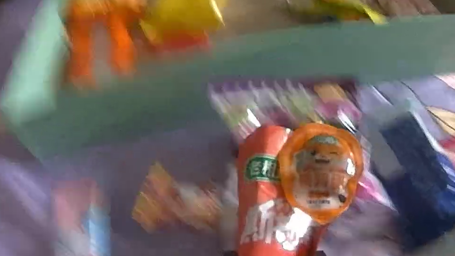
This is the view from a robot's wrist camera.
> Depth comparison between the orange snack packet at x=272, y=229 and the mint green box: which is farther?
the mint green box
> Depth comparison between the pink sachet and the round orange jelly cup: which is farther?
the pink sachet
> Would you mind estimating how wide the round orange jelly cup is? (in millimeters) No need to be exact.
approx. 37 millimetres
> Depth to the blue packet at x=423, y=174, please. (in millimeters) No need to be exact.
approx. 178 millimetres
